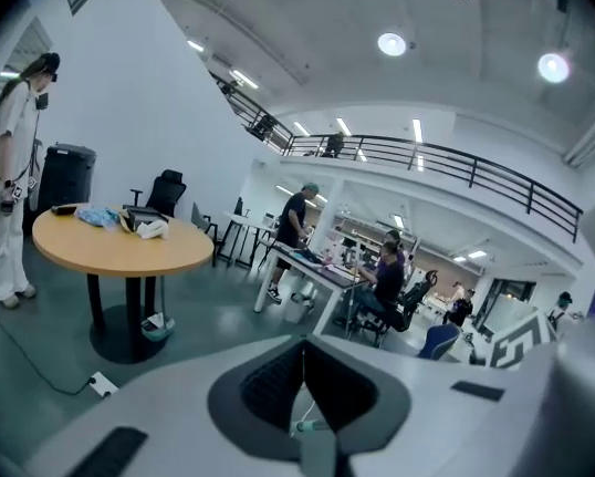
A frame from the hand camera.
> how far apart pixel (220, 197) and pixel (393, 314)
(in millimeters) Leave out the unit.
2964
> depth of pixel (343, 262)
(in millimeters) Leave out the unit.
1942
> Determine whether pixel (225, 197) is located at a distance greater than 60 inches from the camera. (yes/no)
Yes
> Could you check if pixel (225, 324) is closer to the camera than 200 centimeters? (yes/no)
Yes
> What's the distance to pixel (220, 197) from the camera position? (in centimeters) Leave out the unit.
257.2
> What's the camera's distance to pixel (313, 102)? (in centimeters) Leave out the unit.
373.9
